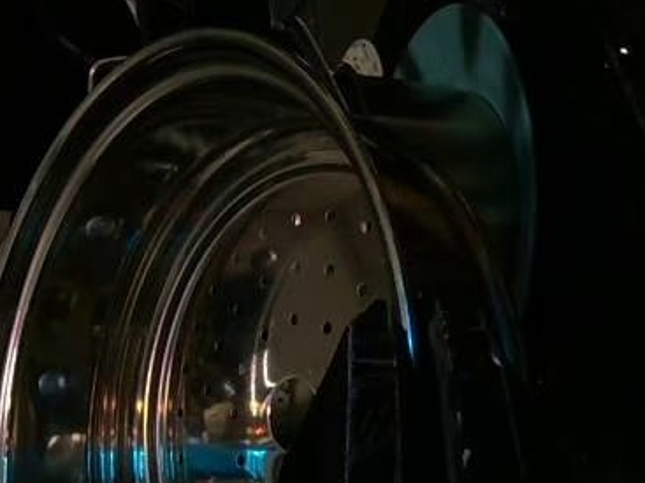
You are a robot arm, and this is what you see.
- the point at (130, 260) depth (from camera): 21 cm
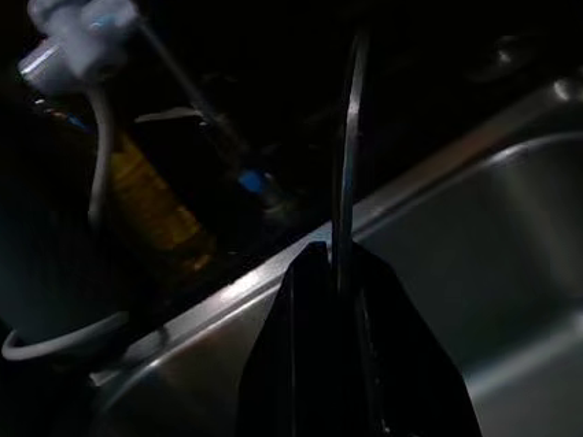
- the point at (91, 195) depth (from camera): 51 cm
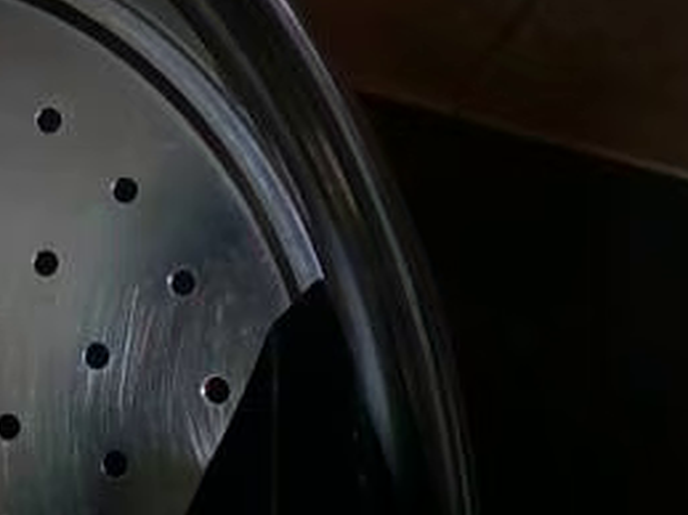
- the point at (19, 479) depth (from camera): 16 cm
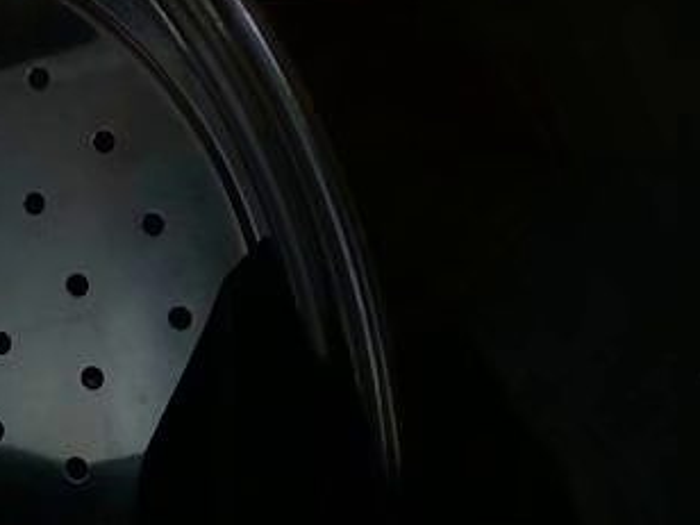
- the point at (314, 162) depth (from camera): 8 cm
